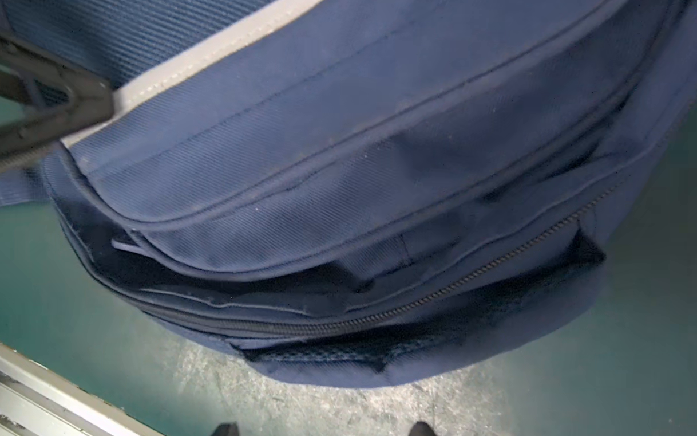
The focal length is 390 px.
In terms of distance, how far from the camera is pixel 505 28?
0.129 m

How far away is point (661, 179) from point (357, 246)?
0.498 ft

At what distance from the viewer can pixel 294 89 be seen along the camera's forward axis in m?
0.142

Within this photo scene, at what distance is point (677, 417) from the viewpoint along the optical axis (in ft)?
0.650

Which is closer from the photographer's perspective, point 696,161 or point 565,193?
point 565,193

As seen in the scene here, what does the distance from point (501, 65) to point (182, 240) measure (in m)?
0.139

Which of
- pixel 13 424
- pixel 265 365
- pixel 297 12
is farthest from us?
pixel 13 424

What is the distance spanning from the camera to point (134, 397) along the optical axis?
25.4cm

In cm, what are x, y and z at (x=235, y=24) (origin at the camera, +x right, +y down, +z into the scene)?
(-4.2, -6.6, 14.0)

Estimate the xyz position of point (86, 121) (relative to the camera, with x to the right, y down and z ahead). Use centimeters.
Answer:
(-10.7, -3.7, 14.9)

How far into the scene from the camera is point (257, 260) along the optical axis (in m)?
0.166

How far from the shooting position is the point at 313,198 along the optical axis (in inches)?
6.15

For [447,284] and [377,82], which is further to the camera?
[447,284]

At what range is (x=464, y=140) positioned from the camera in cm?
14.9

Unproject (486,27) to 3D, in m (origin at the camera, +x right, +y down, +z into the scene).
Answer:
(0.044, -0.057, 0.129)

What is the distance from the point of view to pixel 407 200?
155 millimetres

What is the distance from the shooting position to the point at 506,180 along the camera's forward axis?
0.156 m

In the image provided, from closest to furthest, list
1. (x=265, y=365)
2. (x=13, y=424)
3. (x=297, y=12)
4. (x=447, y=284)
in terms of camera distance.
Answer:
1. (x=297, y=12)
2. (x=447, y=284)
3. (x=265, y=365)
4. (x=13, y=424)

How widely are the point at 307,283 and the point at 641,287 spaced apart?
0.163 m

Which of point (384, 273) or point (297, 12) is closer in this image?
point (297, 12)

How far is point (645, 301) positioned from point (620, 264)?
2.0cm

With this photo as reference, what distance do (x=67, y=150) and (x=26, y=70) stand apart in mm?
31

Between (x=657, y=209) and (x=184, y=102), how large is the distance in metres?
0.221
